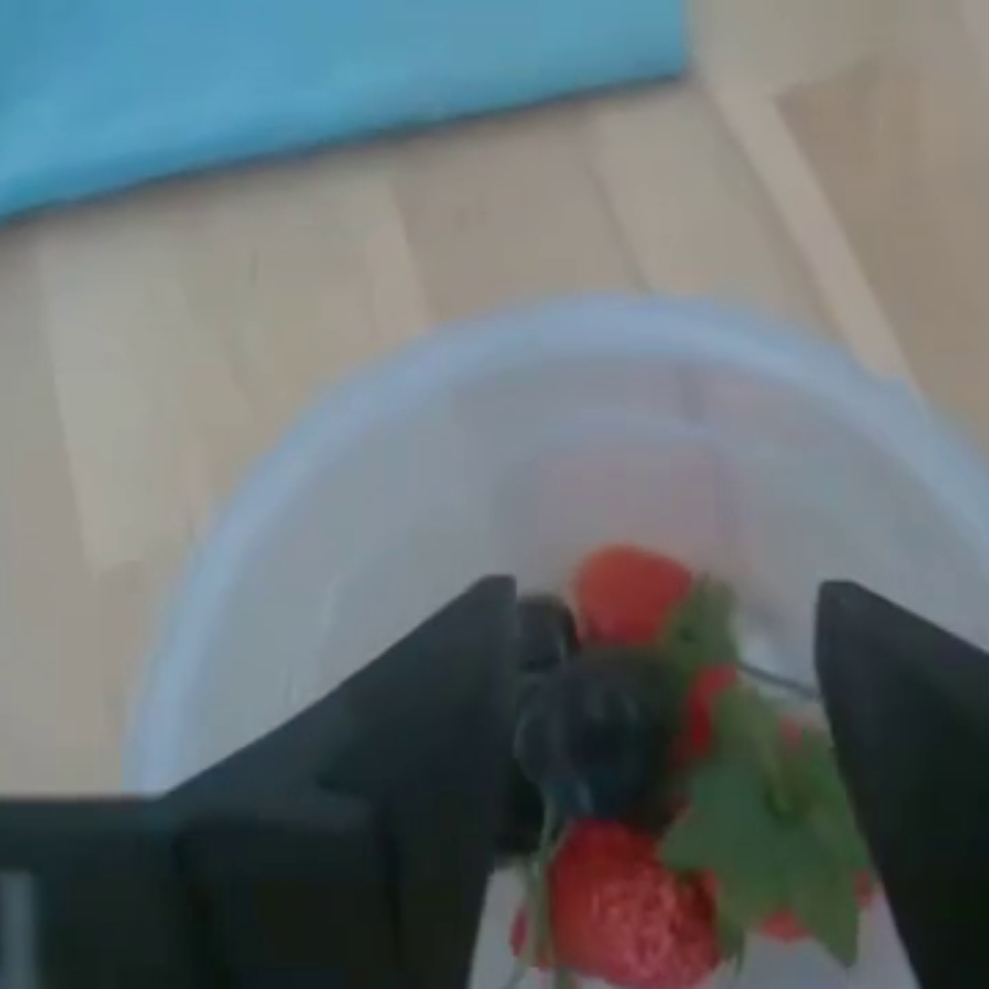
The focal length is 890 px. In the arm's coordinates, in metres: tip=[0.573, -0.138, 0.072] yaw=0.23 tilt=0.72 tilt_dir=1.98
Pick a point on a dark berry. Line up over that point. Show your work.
Dark berry: at (603, 721)
Spot straight below the gripper: (684, 684)
Offset right in the image ≈ -0.013 m
Offset up in the image ≈ -0.006 m
Image right, in the arm's axes = (cos(yaw), sin(yaw)) = (cos(0.23), sin(0.23)) = (0.974, 0.228)
Image up, in the arm's axes = (-sin(yaw), cos(yaw)) = (-0.228, 0.974)
Move = offset right · image right + offset up · image up = -0.013 · (0.974, 0.228) + (-0.006) · (-0.228, 0.974) = (-0.011, -0.009) m
Target = tip + move = (0.573, -0.138) + (-0.011, -0.009) = (0.562, -0.147) m
Distance to move = √((-0.011)² + (-0.009)²) = 0.014 m
Lined up to begin with (within 0.02 m)? 0.014 < 0.02, so yes
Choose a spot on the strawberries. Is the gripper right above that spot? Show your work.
Strawberries: at (633, 594)
Spot straight below the gripper: (684, 684)
Offset right in the image ≈ -0.008 m
Offset up in the image ≈ 0.016 m
Image right, in the arm's axes = (cos(yaw), sin(yaw)) = (cos(0.23), sin(0.23)) = (0.974, 0.228)
Image up, in the arm's axes = (-sin(yaw), cos(yaw)) = (-0.228, 0.974)
Move = offset right · image right + offset up · image up = -0.008 · (0.974, 0.228) + 0.016 · (-0.228, 0.974) = (-0.011, 0.014) m
Target = tip + move = (0.573, -0.138) + (-0.011, 0.014) = (0.562, -0.124) m
Distance to move = √((-0.011)² + 0.014²) = 0.018 m
Lined up (within 0.02 m)? 0.018 < 0.02, so yes
